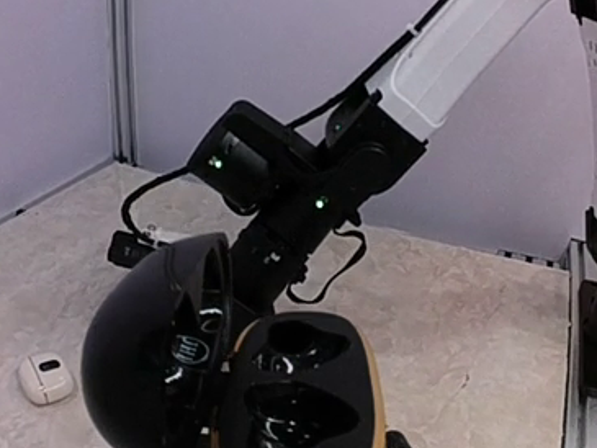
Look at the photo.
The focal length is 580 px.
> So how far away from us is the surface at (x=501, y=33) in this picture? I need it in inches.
15.0 in or so.
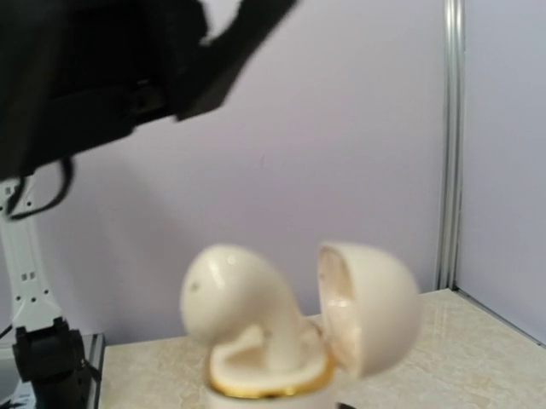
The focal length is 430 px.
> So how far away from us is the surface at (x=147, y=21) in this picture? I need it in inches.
6.1 in or so.
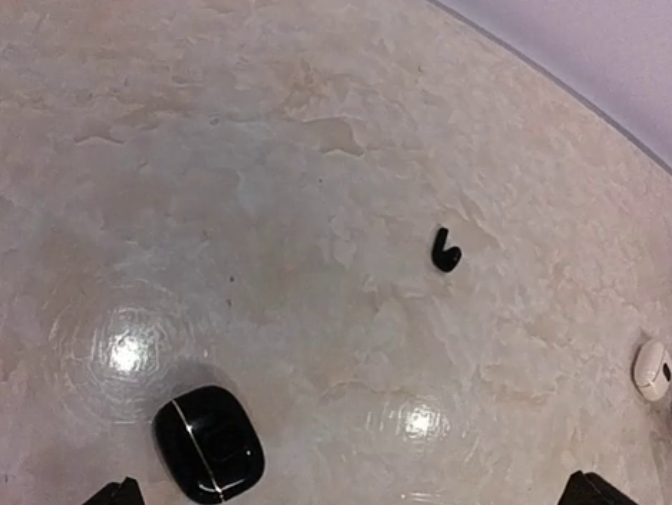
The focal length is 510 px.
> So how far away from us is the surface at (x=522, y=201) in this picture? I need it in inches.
15.2 in or so.
